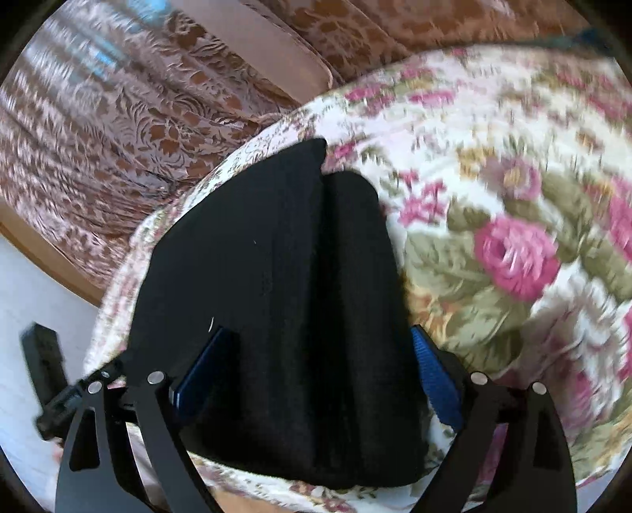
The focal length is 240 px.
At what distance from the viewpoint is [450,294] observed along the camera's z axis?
0.106 m

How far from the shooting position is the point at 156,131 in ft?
1.386

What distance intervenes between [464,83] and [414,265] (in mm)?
287

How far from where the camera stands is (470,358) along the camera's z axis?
0.279 feet

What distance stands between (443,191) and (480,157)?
0.052 metres

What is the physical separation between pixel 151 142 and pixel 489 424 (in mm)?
692

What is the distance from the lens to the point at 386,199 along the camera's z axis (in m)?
0.174

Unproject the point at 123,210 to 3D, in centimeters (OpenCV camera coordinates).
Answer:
(-64.0, -17.9, 60.4)

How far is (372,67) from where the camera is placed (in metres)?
0.378

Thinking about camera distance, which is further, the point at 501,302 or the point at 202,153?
the point at 202,153

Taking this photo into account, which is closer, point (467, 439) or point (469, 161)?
point (467, 439)

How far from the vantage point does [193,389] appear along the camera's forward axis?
7.0 centimetres

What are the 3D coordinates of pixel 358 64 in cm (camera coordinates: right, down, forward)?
(9.1, -41.7, 37.0)

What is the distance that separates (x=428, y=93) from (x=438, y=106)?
0.047 meters

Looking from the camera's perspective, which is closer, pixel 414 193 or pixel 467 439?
pixel 467 439

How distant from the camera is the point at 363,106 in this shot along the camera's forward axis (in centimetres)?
28.2

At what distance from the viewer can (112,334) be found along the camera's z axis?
0.439 m
